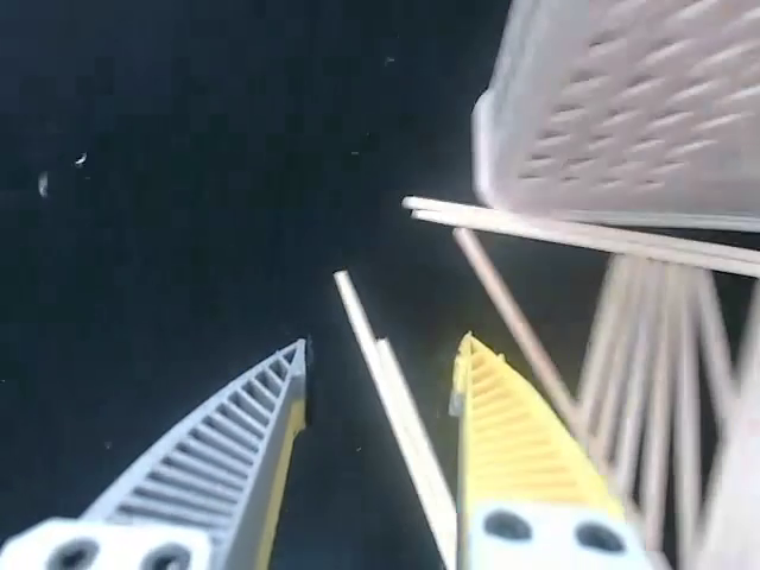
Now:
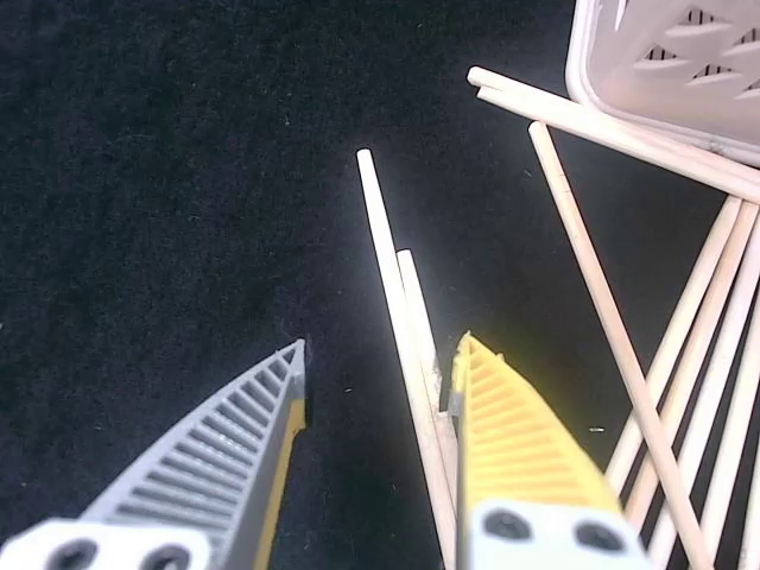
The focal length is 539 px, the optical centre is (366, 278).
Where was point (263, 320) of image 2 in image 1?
hidden
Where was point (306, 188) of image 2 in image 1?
[299, 309]
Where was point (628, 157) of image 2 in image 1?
[536, 240]
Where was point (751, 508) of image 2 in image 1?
[679, 500]
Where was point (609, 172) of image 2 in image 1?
[523, 255]
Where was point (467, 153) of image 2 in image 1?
[414, 260]
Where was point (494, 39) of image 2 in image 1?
[420, 170]
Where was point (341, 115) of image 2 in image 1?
[316, 250]
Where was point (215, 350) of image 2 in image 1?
hidden
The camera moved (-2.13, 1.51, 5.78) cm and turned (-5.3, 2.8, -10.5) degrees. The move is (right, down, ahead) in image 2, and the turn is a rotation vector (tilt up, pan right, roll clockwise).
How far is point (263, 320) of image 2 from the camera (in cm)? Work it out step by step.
Same point in image 1: hidden, so can't triangulate
Estimated depth ~ 16.6 cm
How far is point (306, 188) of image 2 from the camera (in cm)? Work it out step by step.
Same point in image 1: (299, 309)
Lens distortion: small
Without the rotation = (299, 309) rotated by (5.3, -2.8, 10.5) degrees = (272, 244)
Shift in y = 244 - 188 = 56 px
Pixels from centre = 244 - 278 = -34 px
Depth = (focal length * move down - pixels from centre * move ahead) / shift = (539 * 1.51 - (-34) * 5.78) / 56 = (813.89 - (-196.52)) / 56 = 1010.41 / 56 = 18.0 cm
